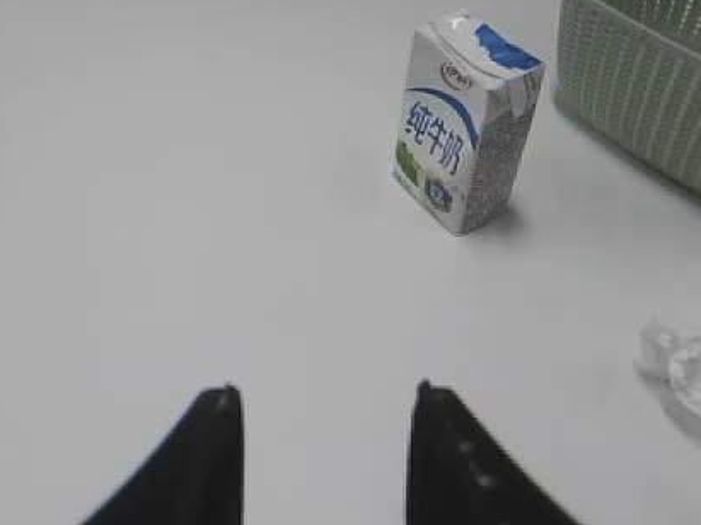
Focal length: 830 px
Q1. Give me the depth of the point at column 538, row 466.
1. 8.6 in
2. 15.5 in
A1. 2. 15.5 in

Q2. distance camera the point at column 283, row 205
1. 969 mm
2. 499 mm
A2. 2. 499 mm

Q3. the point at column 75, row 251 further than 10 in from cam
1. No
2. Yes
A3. 2. Yes

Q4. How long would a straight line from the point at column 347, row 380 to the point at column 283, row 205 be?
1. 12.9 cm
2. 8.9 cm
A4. 1. 12.9 cm

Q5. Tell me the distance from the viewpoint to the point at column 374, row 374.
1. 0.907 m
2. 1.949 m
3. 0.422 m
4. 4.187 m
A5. 3. 0.422 m

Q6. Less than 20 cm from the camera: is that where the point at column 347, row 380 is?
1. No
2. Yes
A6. 1. No

